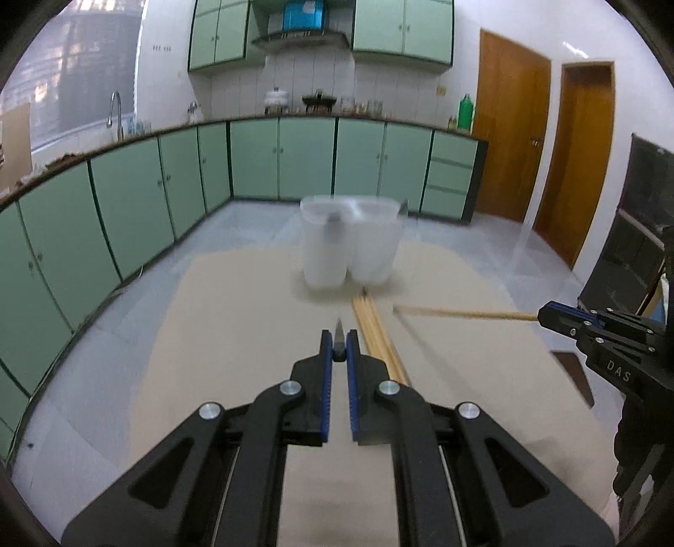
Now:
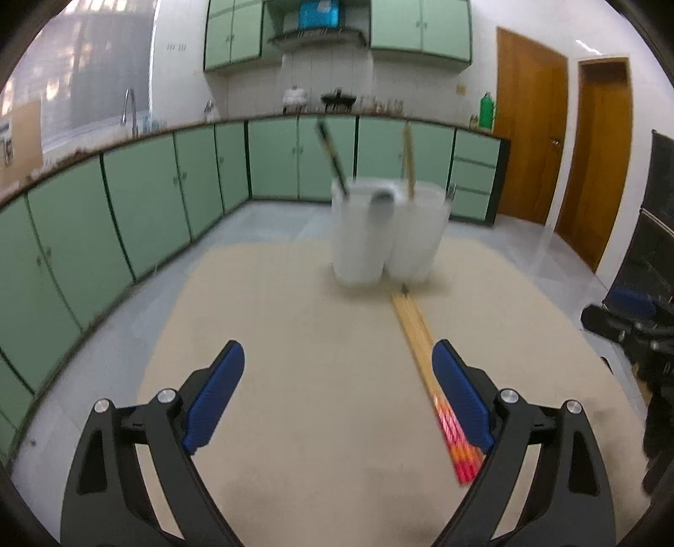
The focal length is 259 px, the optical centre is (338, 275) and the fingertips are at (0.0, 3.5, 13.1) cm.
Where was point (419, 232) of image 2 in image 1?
[376, 243]
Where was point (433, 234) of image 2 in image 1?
[389, 244]
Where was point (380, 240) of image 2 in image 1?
[341, 251]
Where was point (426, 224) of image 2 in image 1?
[382, 236]
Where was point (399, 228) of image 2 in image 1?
[358, 240]
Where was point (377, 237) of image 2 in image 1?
[338, 249]
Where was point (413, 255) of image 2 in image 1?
[371, 262]
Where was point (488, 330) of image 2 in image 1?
[439, 328]
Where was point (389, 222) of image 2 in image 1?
[348, 236]
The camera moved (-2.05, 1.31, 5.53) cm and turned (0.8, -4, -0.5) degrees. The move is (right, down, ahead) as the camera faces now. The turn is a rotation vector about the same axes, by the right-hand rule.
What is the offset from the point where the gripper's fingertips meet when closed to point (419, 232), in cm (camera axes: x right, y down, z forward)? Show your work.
In image 1: (376, 243)
Lens distortion: too large to triangulate
Estimated depth ≈ 30.9 cm
Right of the camera ≈ 10.1 cm
Down from the camera ≈ -5.3 cm
Offset = (right, down, depth) − fingertips = (10.1, -5.3, 30.9) − (0.0, 3.5, 13.1) = (10.1, -8.8, 17.8) cm
Between the fingers? no
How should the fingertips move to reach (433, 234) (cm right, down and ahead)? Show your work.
In image 1: (389, 244)
Lens distortion: too large to triangulate
Estimated depth ≈ 31.3 cm
Right of the camera ≈ 12.1 cm
Down from the camera ≈ -5.2 cm
Offset = (right, down, depth) − fingertips = (12.1, -5.2, 31.3) − (0.0, 3.5, 13.1) = (12.1, -8.7, 18.2) cm
Between the fingers? no
